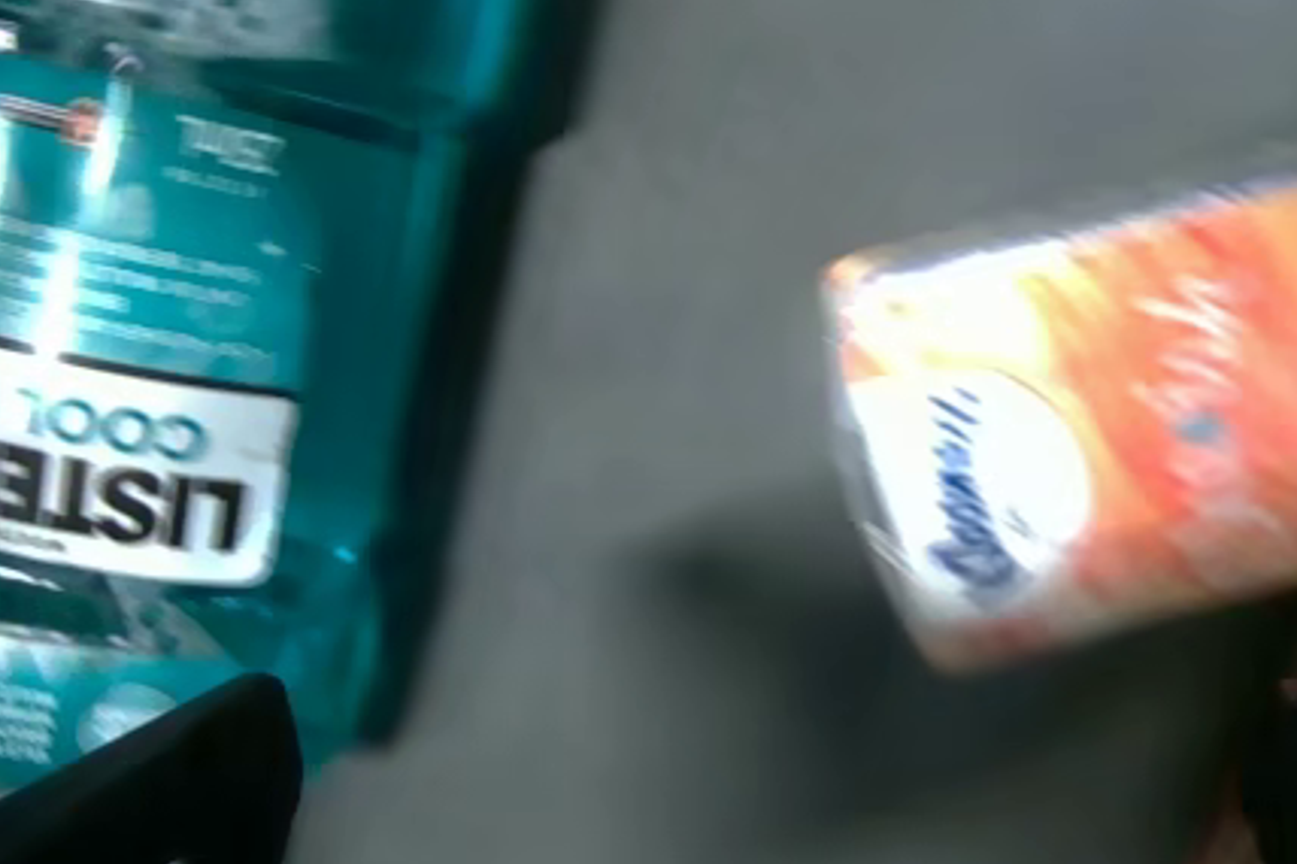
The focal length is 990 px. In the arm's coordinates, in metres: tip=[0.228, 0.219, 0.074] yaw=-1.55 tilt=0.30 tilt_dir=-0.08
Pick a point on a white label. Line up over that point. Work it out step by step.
White label: at (95, 468)
Going straight down, the gripper lands at: (745, 553)
Offset right in the image ≈ -0.078 m
Offset up in the image ≈ 0.020 m
Image right, in the arm's axes = (cos(yaw), sin(yaw)) = (cos(-1.55), sin(-1.55)) = (0.021, -1.000)
Image up, in the arm's axes = (-sin(yaw), cos(yaw)) = (1.000, 0.021)
Move = offset right × image right + offset up × image up = -0.078 × (0.021, -1.000) + 0.020 × (1.000, 0.021) = (0.018, 0.078) m
New position = tip + move = (0.228, 0.219) + (0.018, 0.078) = (0.246, 0.297) m
Distance to move = √(0.018² + 0.078²) = 0.080 m
Lined up to begin with (within 0.02 m)? 0.080 ≥ 0.02, so no
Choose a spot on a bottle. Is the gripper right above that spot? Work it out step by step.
Bottle: at (183, 37)
Going straight down, the gripper lands at: (745, 553)
Offset right in the image ≈ -0.063 m
Offset up in the image ≈ 0.068 m
Image right, in the arm's axes = (cos(yaw), sin(yaw)) = (cos(-1.55), sin(-1.55)) = (0.021, -1.000)
Image up, in the arm's axes = (-sin(yaw), cos(yaw)) = (1.000, 0.021)
Move = offset right × image right + offset up × image up = -0.063 × (0.021, -1.000) + 0.068 × (1.000, 0.021) = (0.067, 0.064) m
New position = tip + move = (0.228, 0.219) + (0.067, 0.064) = (0.295, 0.283) m
Distance to move = √(0.067² + 0.064²) = 0.093 m
Lined up (within 0.02 m)? 0.093 ≥ 0.02, so no
